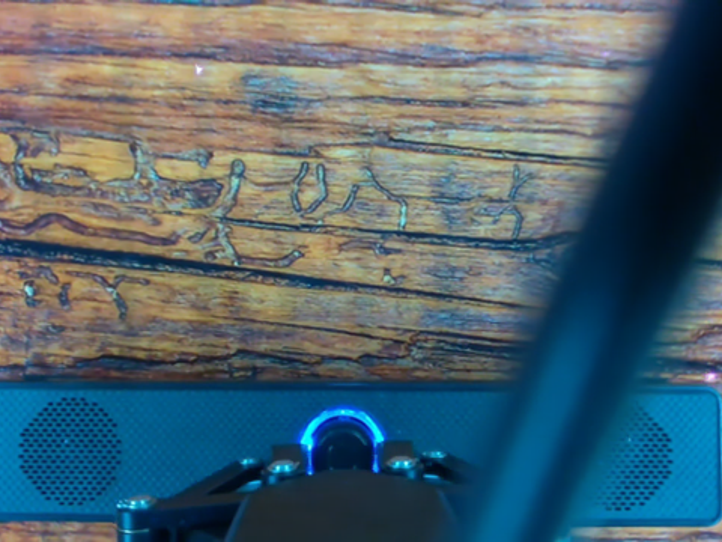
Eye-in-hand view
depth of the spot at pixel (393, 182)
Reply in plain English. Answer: About 13.2 inches.
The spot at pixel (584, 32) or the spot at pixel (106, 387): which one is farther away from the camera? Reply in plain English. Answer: I'd go with the spot at pixel (584, 32).
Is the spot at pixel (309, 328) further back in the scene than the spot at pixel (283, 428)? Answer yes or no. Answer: yes
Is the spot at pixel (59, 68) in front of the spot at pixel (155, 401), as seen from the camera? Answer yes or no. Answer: no
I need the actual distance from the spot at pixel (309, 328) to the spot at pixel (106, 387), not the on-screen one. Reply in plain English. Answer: Estimated: 3.9 inches.
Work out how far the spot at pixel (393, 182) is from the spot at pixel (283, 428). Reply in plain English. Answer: I get 5.2 inches.
